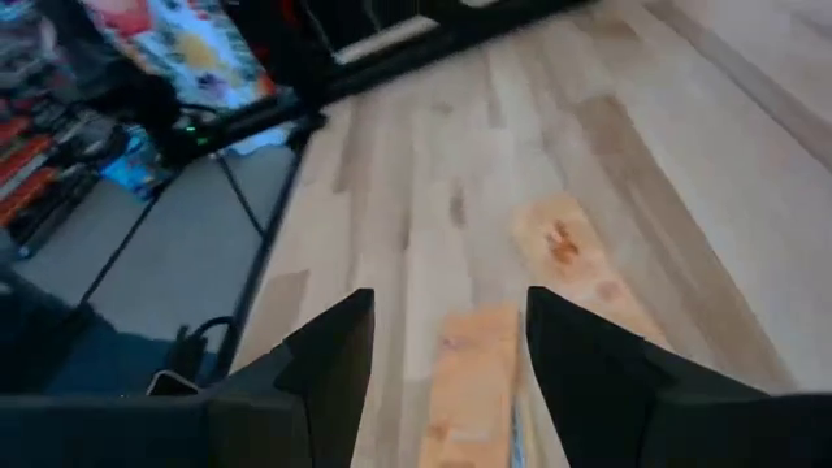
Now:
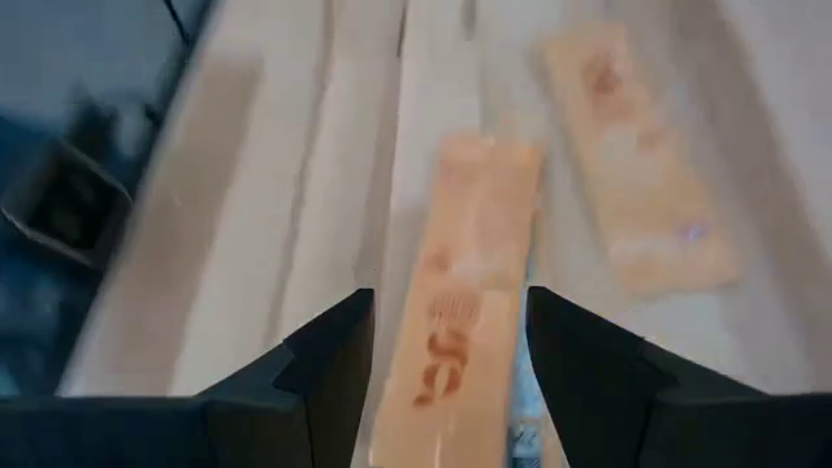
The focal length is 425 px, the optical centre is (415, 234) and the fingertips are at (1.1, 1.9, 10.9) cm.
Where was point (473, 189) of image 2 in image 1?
[465, 360]
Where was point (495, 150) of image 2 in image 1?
[484, 321]
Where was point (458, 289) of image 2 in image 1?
[456, 456]
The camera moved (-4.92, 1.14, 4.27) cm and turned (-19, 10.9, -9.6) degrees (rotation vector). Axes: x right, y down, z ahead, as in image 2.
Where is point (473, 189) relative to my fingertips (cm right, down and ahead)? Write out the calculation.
In image 1: (465, 360)
Lens distortion: small
With the camera's turn undone = (465, 360) rotated by (19, -10.9, 9.6) degrees = (374, 215)
Shift in x = 374 - 473 = -99 px
Pixels from centre = 374 - 415 = -41 px
Depth = (focal length * move right - pixels from centre * move ahead) / shift = (425 * (-4.92) - (-41) * 4.27) / (-99) = (-2091 - (-175.07)) / (-99) = -1915.93 / (-99) = 19.4 cm
Right of the camera = (x - centre x) * depth / focal length = (473 - 415) * 19.4 / 425 = 2.6 cm
Down from the camera = (y - centre y) * depth / focal length = (189 - 234) * 19.4 / 425 = -2.1 cm
From the fingertips = (right, down, depth) - fingertips = (2.6, -2.1, 19.4) - (1.1, 1.9, 10.9) = (1.5, -4.0, 8.5) cm
Between the fingers? no
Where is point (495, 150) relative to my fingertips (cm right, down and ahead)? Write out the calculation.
In image 1: (484, 321)
Lens distortion: small
With the camera's turn undone = (484, 321) rotated by (19, -10.9, 9.6) degrees = (398, 182)
Shift in x = 398 - 495 = -97 px
Pixels from centre = 398 - 415 = -17 px
Depth = (focal length * move right - pixels from centre * move ahead) / shift = (425 * (-4.92) - (-17) * 4.27) / (-97) = (-2091 - (-72.59)) / (-97) = -2018.41 / (-97) = 20.8 cm
Right of the camera = (x - centre x) * depth / focal length = (495 - 415) * 20.8 / 425 = 3.9 cm
Down from the camera = (y - centre y) * depth / focal length = (150 - 234) * 20.8 / 425 = -4.1 cm
From the fingertips = (right, down, depth) - fingertips = (3.9, -4.1, 20.8) - (1.1, 1.9, 10.9) = (2.8, -6.0, 9.9) cm
Between the fingers? no
